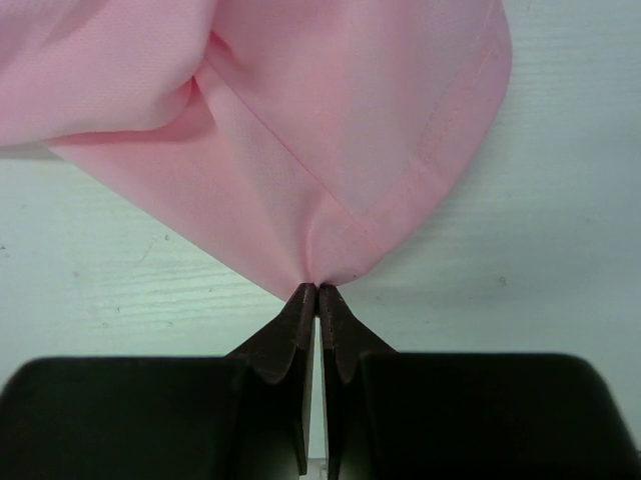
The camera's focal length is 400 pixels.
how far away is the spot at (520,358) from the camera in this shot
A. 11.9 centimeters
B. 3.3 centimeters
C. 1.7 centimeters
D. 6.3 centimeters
B
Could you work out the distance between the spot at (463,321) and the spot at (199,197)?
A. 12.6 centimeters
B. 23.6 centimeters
A
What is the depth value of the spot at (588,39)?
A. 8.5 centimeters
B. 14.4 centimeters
B
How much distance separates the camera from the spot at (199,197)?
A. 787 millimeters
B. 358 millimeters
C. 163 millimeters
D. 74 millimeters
C
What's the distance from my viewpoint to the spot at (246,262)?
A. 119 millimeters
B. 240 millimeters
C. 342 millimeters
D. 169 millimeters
D
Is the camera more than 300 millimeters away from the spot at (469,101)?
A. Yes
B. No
B
